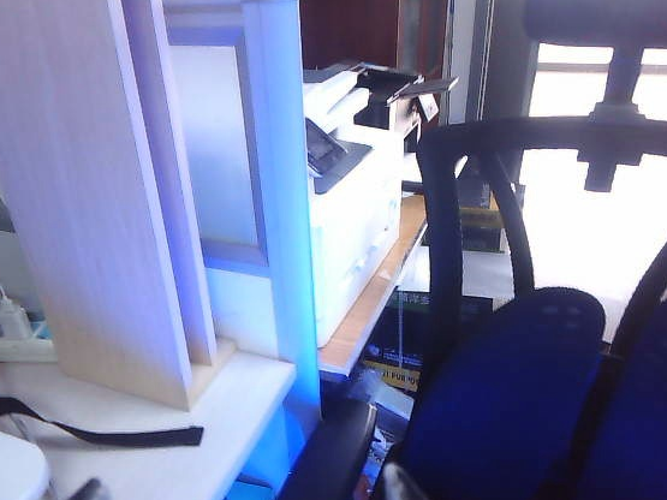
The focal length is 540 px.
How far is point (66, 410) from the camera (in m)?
0.690
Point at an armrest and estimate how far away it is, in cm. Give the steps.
Location: (321, 482)
Edge pixels: (296, 462), (352, 490)
Span in pixels = √((352 − 296)² + (490 − 462)²) = 63 px
Physical span ≈ 7.8 cm
Distance from the camera = focal length × physical span ÷ span in pixels = 540 × 7.8 ÷ 63 = 66.9 cm
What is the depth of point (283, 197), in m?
0.619
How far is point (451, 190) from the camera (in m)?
0.823
